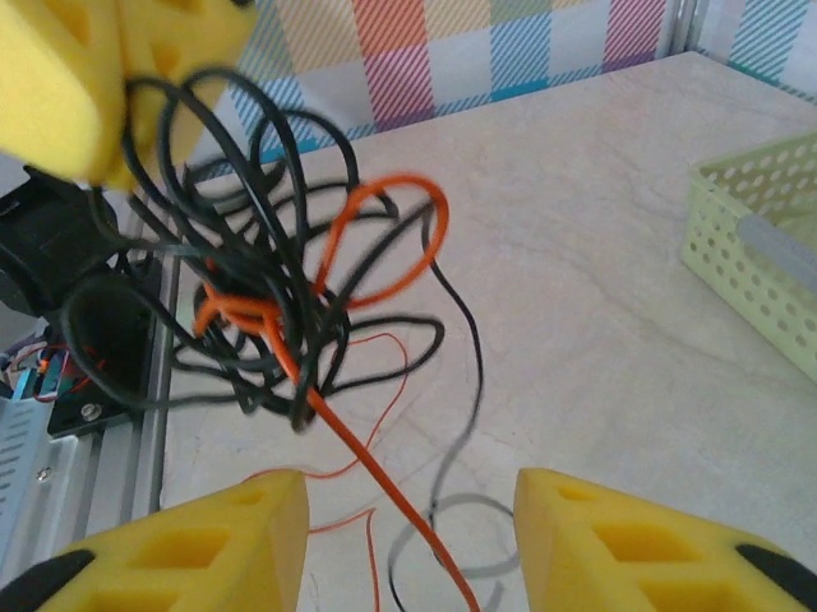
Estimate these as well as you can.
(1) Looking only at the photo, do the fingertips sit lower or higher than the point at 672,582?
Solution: Higher
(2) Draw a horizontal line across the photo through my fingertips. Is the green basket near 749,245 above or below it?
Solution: Above
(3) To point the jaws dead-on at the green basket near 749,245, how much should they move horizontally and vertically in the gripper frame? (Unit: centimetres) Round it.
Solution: Right 22 cm and down 3 cm
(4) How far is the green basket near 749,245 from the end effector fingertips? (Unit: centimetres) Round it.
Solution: About 32 cm
